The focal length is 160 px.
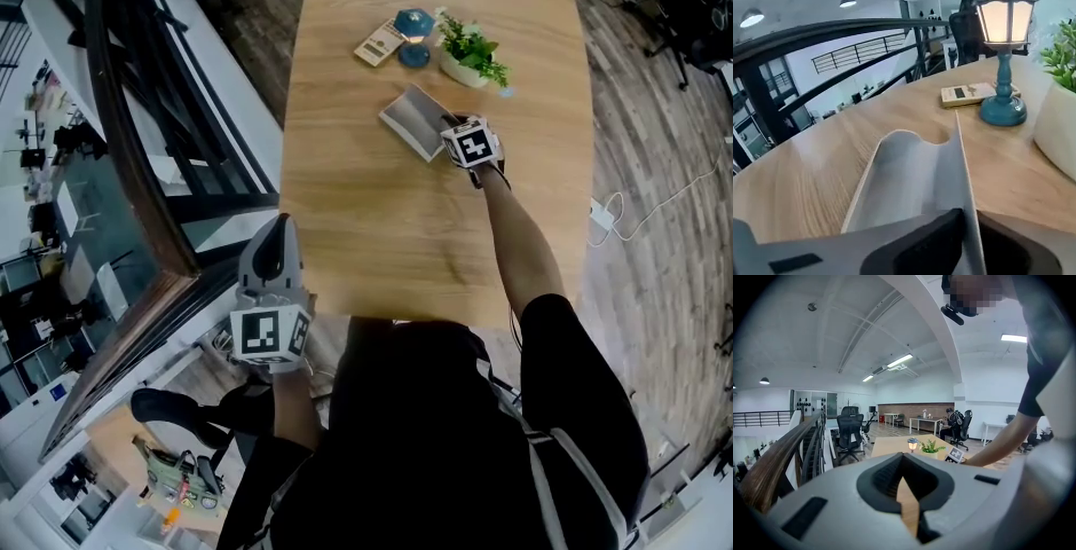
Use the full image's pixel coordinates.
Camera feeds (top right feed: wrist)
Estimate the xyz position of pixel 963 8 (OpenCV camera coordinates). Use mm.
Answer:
(372, -1024, 1002)

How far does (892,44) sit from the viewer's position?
5.71 meters

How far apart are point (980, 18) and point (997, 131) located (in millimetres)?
146

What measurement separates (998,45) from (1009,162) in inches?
5.44

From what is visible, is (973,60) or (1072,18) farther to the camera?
(1072,18)

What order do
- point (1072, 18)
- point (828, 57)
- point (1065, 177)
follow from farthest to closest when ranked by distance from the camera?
point (828, 57) > point (1072, 18) > point (1065, 177)

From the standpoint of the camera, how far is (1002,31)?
0.437ft

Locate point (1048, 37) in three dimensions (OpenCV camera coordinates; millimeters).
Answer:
(3894, -3059, 2896)

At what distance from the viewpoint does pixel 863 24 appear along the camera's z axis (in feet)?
2.60

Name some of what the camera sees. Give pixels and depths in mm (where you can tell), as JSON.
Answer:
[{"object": "grey glasses case", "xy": [903, 175]}, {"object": "small blue lamp", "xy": [1006, 35], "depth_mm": 134}]

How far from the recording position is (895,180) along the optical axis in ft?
0.52

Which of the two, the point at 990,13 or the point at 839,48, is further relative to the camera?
the point at 839,48

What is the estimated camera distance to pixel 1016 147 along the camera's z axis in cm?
15.5

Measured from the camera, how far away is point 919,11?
5.40 meters

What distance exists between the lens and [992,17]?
0.432 feet

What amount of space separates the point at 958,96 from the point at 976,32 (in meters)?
1.22

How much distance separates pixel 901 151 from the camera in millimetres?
212

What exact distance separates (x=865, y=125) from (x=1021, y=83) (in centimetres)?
34.5
